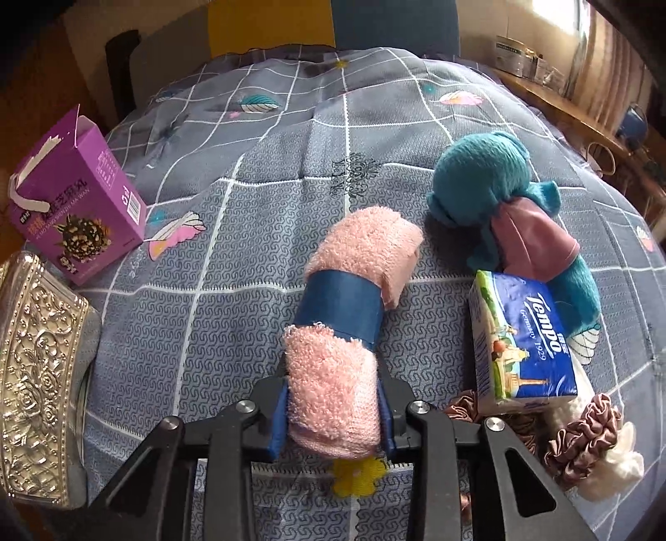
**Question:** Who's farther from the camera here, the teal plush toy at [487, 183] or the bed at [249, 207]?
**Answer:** The bed.

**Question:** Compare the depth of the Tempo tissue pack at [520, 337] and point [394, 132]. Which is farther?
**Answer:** My answer is point [394, 132].

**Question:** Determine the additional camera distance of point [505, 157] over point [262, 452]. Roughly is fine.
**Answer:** My estimate is 51mm.

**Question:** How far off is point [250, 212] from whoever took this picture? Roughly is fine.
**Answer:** Maybe 189mm.

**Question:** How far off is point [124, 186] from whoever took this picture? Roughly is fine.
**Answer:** Somewhere near 162mm.

